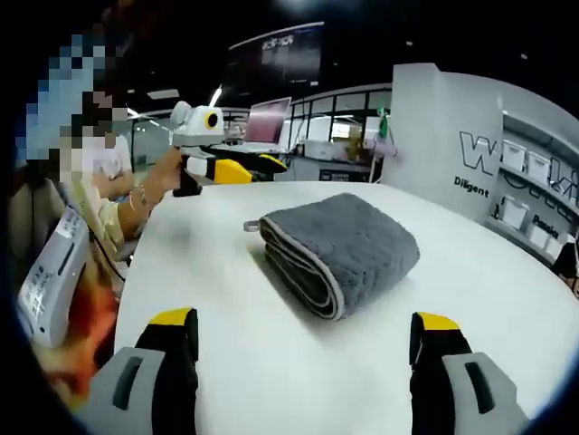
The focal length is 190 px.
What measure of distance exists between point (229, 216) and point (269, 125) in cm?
60.2

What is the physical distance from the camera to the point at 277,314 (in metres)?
0.180

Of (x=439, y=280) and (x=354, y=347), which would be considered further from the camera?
(x=439, y=280)

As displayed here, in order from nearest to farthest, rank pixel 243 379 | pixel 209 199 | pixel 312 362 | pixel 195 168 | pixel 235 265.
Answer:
pixel 243 379
pixel 312 362
pixel 195 168
pixel 235 265
pixel 209 199

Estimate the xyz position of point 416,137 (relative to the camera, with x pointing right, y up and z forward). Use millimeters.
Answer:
(1647, 1266, 2138)

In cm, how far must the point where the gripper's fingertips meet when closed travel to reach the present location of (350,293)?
4.1

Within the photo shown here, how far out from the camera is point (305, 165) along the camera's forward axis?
2.431 metres

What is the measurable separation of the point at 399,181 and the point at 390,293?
277.3cm

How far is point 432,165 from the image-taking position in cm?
208.1

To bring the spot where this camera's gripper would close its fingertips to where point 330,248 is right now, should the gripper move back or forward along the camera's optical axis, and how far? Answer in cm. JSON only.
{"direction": "forward", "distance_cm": 5.9}

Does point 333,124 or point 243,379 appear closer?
point 243,379

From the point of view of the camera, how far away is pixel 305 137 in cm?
523.8

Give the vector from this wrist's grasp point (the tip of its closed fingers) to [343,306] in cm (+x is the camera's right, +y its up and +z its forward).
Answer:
(2.6, -1.4, 2.6)

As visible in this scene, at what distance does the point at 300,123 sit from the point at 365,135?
2.548 m

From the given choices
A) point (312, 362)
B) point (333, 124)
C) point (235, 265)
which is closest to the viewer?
point (312, 362)

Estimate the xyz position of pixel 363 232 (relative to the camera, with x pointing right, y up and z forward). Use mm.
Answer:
(75, -7, 219)

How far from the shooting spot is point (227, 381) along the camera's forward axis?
103 millimetres

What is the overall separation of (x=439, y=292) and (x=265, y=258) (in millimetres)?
268

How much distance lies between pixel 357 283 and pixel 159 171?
33.0 cm

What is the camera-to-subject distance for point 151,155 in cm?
435.7

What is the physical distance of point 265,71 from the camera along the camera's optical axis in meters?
0.657

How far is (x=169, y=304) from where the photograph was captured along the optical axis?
160 mm

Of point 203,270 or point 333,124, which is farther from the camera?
point 333,124

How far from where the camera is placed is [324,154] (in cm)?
232.2

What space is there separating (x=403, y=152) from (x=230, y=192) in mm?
2664

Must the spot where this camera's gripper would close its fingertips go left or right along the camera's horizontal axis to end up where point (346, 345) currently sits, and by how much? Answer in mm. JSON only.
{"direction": "right", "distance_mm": 31}

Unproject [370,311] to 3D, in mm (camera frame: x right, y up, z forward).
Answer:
(79, -96, 192)
